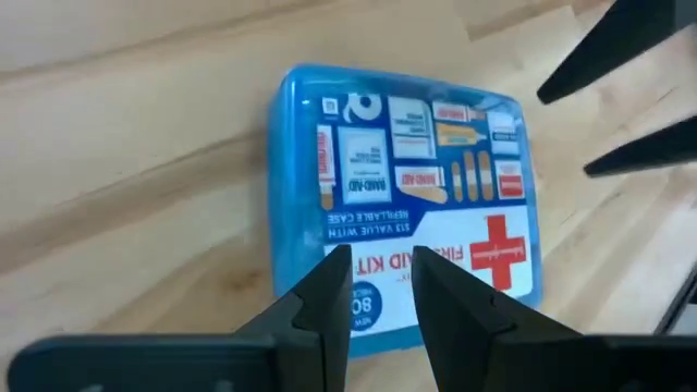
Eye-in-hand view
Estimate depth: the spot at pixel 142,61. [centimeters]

16.3

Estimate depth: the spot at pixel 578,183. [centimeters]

33.9

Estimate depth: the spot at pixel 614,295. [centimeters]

34.8

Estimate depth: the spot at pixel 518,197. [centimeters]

20.7

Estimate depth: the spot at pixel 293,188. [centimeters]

15.3

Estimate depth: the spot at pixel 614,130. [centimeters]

38.2

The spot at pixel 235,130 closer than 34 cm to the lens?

Yes.

